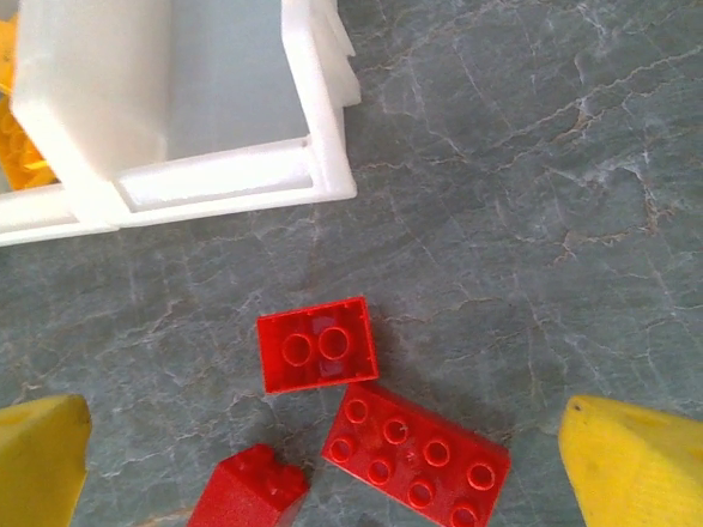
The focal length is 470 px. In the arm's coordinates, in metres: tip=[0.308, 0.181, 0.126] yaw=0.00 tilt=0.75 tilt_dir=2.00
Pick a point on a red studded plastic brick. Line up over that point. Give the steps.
Red studded plastic brick: pixel (424, 461)
Where the gripper would land: (421, 381)
Error right in the image ≈ 0.003 m
Error up in the image ≈ -0.027 m
Image right, in the arm's axes = (cos(yaw), sin(yaw)) = (cos(0.00), sin(0.00)) = (1.000, 0.000)
Image up, in the arm's axes = (-sin(yaw), cos(yaw)) = (0.000, 1.000)
Move = error right * image right + error up * image up = 0.003 * (1.000, 0.000) + (-0.027) * (0.000, 1.000) = (0.003, -0.027) m
Goal = tip + move = (0.308, 0.181) + (0.003, -0.027) = (0.311, 0.154) m
Length of the move = sqrt(0.003^2 + (-0.027)^2) = 0.027 m
Lined up before the move (within 0.02 m)? 0.027 >= 0.02, so no
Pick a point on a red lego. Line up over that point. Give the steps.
Red lego: pixel (254, 495)
Where the gripper would land: (421, 381)
Error right in the image ≈ -0.059 m
Error up in the image ≈ -0.042 m
Image right, in the arm's axes = (cos(yaw), sin(yaw)) = (cos(0.00), sin(0.00)) = (1.000, 0.000)
Image up, in the arm's axes = (-sin(yaw), cos(yaw)) = (0.000, 1.000)
Move = error right * image right + error up * image up = -0.059 * (1.000, 0.000) + (-0.042) * (0.000, 1.000) = (-0.059, -0.042) m
Goal = tip + move = (0.308, 0.181) + (-0.059, -0.042) = (0.249, 0.139) m
Length of the move = sqrt((-0.059)^2 + (-0.042)^2) = 0.072 m
Lined up before the move (within 0.02 m)? 0.072 >= 0.02, so no
